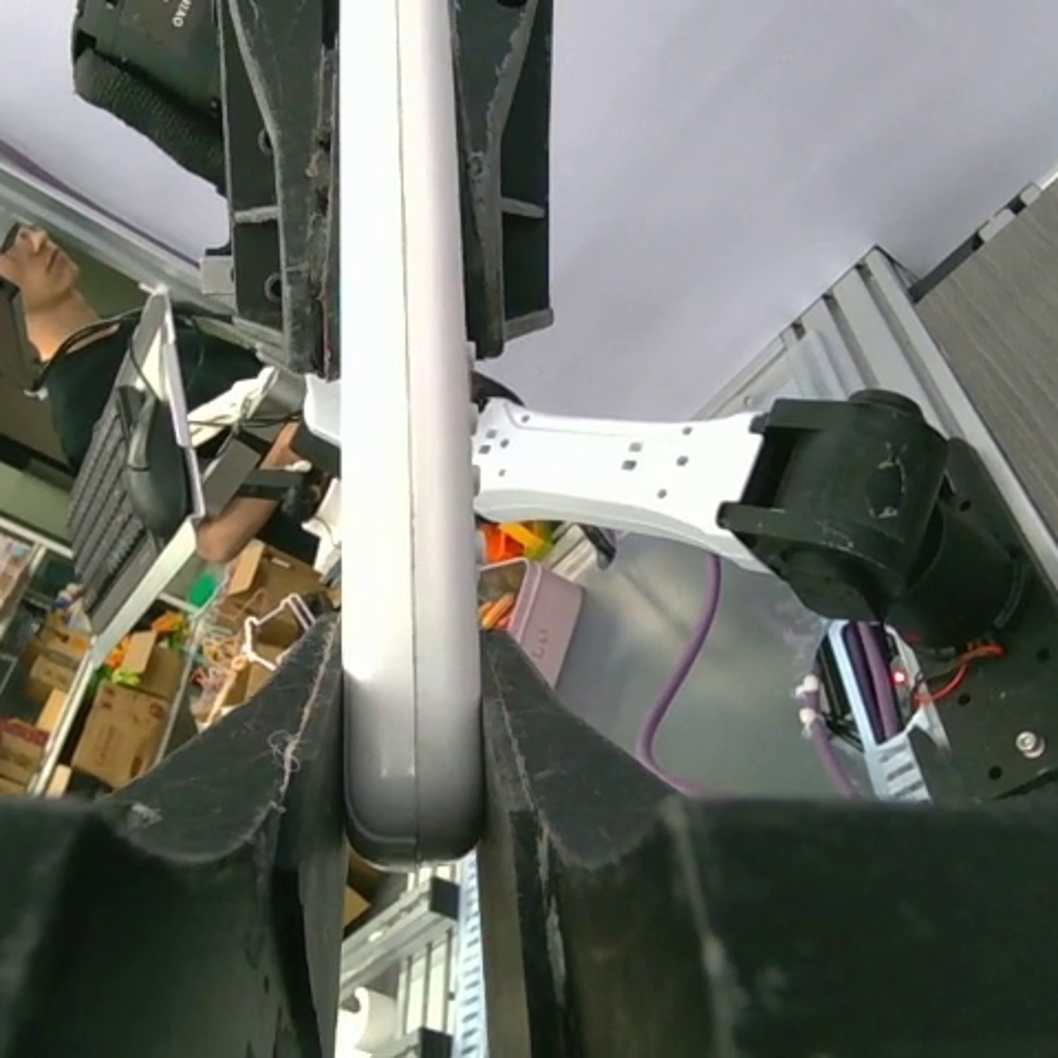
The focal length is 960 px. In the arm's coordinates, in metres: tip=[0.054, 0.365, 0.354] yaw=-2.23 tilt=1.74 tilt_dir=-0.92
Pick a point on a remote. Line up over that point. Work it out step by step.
Remote: at (408, 441)
Where the gripper would land: right of the image
Offset right in the image ≈ 0.034 m, ignoring height (the point only appears left of the landing spot because of the viewpoint)
Offset up in the image ≈ -0.011 m
Image right, in the arm's axes = (cos(yaw), sin(yaw)) = (cos(-2.23), sin(-2.23)) = (-0.612, -0.790)
Image up, in the arm's axes = (-sin(yaw), cos(yaw)) = (0.790, -0.612)
Move = offset right × image right + offset up × image up = 0.034 × (-0.612, -0.790) + (-0.011) × (0.790, -0.612) = (-0.029, -0.020) m
Goal = tip + move = (0.054, 0.365) + (-0.029, -0.020) = (0.025, 0.345) m
Length of the move = √((-0.029)² + (-0.020)²) = 0.035 m
Already lined up (within 0.02 m)? 0.035 ≥ 0.02, so no
